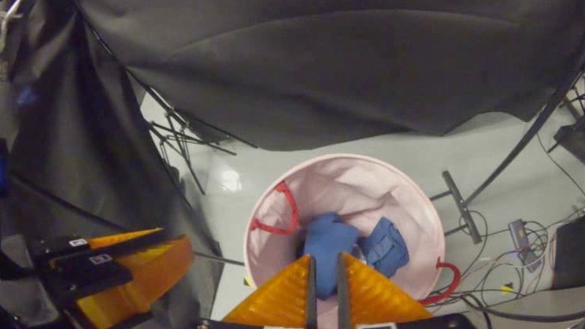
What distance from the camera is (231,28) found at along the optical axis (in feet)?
1.69

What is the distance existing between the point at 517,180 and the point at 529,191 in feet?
0.28

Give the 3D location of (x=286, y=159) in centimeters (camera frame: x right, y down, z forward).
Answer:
(-2.7, -2.4, 105.2)

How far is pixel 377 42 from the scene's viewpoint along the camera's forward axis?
511mm

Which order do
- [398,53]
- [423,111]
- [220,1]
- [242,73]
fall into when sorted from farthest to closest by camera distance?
[423,111]
[242,73]
[398,53]
[220,1]

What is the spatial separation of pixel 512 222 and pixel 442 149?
454mm

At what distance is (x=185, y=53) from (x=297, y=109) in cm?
40.3

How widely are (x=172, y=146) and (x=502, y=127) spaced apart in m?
1.52

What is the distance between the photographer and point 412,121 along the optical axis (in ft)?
2.62

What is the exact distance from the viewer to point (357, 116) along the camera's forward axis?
80.6cm

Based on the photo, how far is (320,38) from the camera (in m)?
0.53

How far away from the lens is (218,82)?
0.69m

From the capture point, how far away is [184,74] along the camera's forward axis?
65.1 cm

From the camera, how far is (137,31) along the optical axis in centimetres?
50.3

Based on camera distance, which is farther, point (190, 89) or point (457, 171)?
point (457, 171)

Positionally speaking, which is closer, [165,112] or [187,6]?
[187,6]

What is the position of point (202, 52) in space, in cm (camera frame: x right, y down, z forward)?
(-24.8, -33.4, 57.6)

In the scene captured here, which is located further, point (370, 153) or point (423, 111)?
point (370, 153)

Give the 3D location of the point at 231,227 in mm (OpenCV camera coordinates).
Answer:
(-262, 304, 1013)

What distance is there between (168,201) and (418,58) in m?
1.01

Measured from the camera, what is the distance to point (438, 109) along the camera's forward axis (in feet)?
2.36

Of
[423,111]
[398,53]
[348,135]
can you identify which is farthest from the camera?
[348,135]

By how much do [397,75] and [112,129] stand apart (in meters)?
0.88
